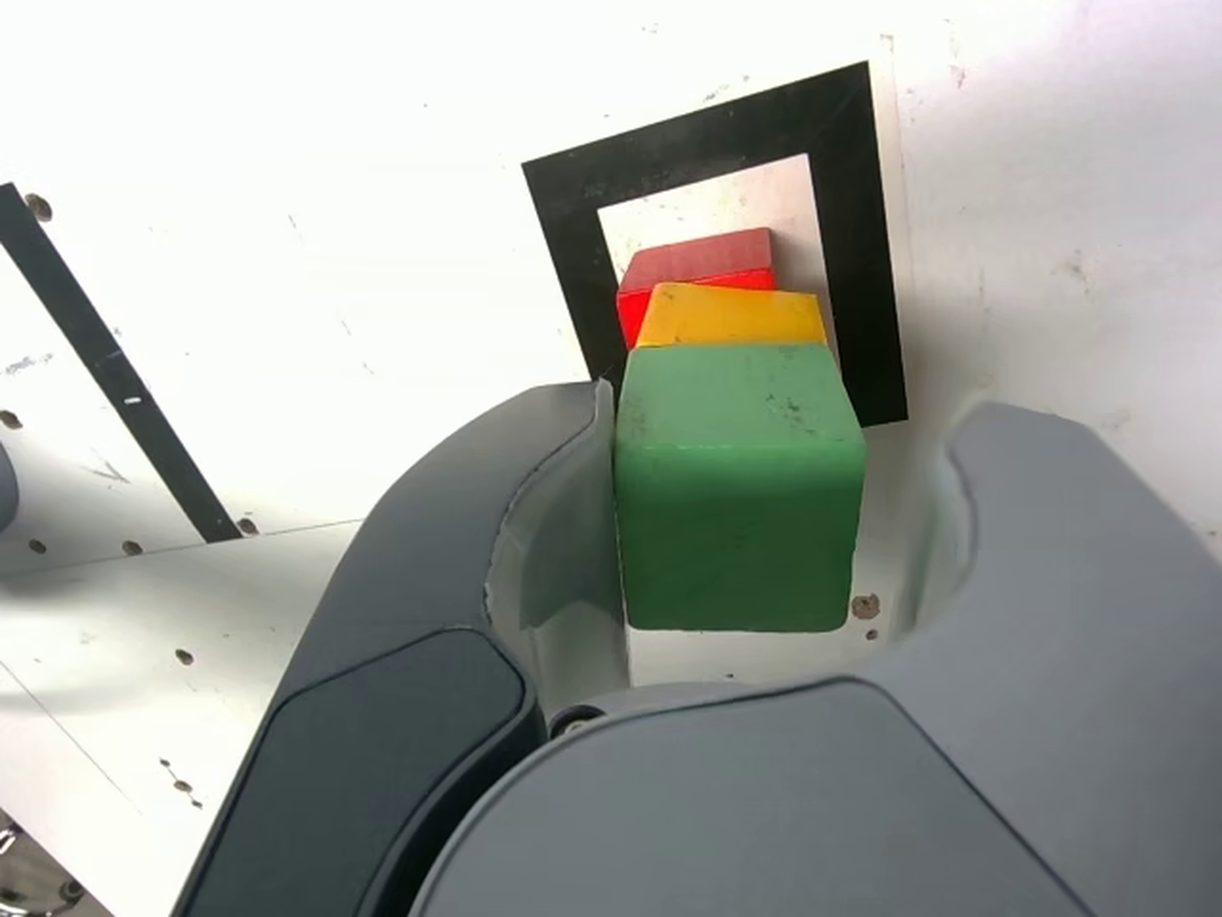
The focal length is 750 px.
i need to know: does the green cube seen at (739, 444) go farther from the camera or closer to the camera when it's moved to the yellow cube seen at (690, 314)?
farther
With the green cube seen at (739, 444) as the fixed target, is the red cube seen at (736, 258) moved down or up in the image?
down
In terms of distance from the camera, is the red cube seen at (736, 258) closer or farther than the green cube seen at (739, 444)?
farther
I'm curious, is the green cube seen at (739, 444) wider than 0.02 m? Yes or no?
yes
